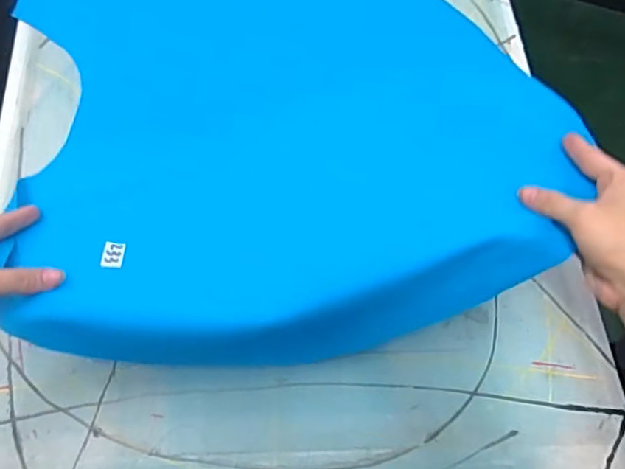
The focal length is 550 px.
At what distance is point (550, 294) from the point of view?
1.804 feet

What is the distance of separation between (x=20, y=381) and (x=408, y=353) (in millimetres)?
357

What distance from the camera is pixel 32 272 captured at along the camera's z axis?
0.380 metres

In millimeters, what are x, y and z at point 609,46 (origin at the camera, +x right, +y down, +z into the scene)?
(982, -625, 1978)

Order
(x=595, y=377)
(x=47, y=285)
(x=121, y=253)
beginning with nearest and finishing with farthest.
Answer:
(x=47, y=285), (x=121, y=253), (x=595, y=377)

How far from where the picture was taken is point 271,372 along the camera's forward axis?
49.5cm

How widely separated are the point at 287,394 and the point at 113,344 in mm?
159

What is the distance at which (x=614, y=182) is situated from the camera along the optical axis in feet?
1.458

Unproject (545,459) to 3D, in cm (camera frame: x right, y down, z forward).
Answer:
(19.5, 19.1, 48.5)

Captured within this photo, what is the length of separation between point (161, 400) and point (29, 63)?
1.444 feet

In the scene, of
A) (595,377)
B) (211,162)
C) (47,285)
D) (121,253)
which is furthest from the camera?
(211,162)

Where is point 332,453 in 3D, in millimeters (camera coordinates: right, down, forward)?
(15, 188, 472)

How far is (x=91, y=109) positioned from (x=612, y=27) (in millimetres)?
1900

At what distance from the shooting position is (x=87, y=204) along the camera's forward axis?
505mm

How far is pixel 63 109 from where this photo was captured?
612 millimetres

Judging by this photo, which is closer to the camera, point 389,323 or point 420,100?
point 389,323

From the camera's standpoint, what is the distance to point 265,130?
63.2 cm

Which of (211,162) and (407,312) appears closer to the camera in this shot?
(407,312)

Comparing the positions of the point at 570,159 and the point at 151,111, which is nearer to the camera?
the point at 570,159

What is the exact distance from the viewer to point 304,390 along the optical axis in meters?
0.493

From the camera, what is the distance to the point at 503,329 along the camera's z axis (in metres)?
0.532

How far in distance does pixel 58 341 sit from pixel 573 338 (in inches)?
17.86

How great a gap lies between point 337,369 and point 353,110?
0.292 m
